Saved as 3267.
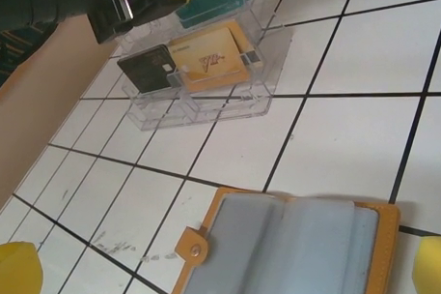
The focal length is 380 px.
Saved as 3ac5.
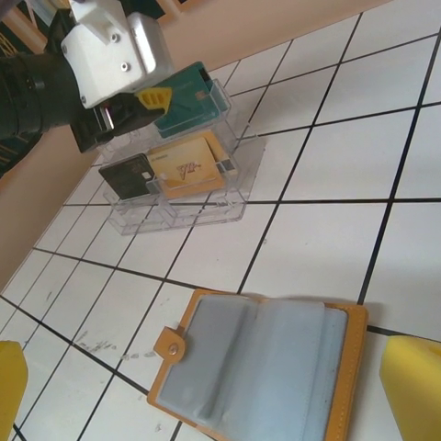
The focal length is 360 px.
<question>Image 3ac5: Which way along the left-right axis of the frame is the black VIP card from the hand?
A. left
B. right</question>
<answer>A.</answer>
